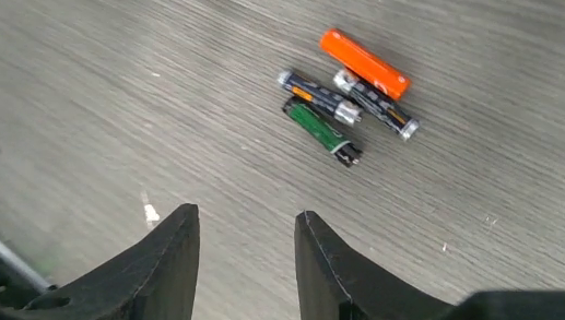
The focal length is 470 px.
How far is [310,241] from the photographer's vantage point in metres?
0.111

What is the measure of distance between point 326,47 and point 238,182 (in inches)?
3.37

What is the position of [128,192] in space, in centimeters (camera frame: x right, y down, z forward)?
(-9.6, 2.0, 28.8)

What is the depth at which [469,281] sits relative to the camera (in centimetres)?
20.9

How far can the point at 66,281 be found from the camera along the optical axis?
328 mm

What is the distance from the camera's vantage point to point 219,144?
254 mm

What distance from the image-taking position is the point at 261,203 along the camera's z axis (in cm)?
24.8

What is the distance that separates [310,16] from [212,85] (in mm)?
64

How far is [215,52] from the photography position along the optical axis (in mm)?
246

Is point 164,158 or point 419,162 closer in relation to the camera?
point 419,162

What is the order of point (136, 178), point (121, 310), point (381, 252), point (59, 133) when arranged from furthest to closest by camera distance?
1. point (59, 133)
2. point (136, 178)
3. point (381, 252)
4. point (121, 310)

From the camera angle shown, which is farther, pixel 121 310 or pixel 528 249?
pixel 528 249

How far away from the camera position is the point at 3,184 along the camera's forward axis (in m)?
0.341

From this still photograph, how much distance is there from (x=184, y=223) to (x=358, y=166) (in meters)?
0.118

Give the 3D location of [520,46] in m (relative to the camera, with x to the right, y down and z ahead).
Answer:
(0.092, -0.044, 0.188)

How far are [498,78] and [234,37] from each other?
124 mm

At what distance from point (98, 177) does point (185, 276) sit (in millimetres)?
204

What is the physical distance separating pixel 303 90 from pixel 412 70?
0.048 m

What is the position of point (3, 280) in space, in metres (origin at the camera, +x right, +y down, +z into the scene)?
(-0.212, 0.091, 0.342)

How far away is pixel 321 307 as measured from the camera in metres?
0.089

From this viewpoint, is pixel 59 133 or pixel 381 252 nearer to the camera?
pixel 381 252

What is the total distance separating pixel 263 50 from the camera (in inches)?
9.21

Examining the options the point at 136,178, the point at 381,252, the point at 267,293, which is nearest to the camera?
the point at 381,252
